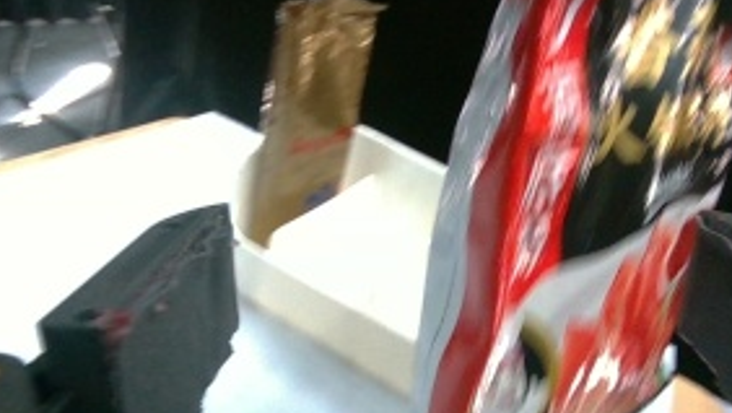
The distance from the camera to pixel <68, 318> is 0.070 m.
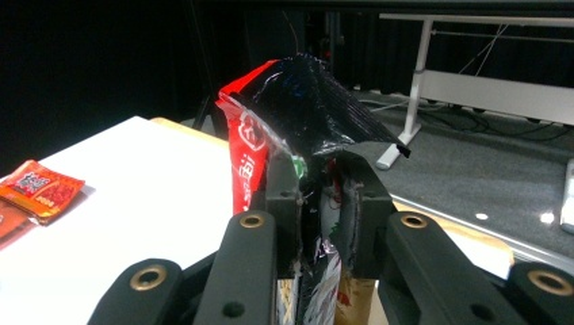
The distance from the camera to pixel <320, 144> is 0.085 m.
